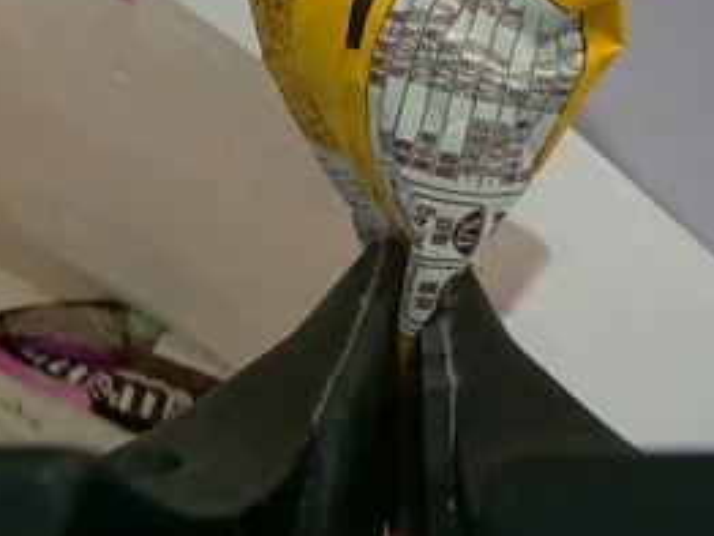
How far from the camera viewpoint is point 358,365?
0.100 m

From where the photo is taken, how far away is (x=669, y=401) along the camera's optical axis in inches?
22.74

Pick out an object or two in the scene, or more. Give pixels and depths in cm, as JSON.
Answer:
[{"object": "yellow packet", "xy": [437, 28], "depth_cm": 11.2}]

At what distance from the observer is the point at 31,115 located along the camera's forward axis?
1.251ft

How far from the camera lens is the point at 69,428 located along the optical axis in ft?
0.838

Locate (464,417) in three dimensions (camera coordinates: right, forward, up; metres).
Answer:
(0.009, 0.087, -0.012)

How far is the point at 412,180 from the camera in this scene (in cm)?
11.8

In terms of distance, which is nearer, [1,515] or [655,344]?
[1,515]

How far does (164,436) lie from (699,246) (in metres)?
0.583

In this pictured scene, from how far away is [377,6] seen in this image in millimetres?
114

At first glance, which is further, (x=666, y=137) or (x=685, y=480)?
(x=666, y=137)

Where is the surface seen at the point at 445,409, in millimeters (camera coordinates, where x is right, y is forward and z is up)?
(8, 91, -12)

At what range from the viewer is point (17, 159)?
1.365 ft

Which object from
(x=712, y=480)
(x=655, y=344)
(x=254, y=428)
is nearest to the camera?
(x=712, y=480)

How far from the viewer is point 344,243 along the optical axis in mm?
334

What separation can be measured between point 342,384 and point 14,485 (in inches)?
2.40

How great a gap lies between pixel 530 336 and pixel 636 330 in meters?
0.065

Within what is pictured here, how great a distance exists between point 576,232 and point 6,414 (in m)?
0.405
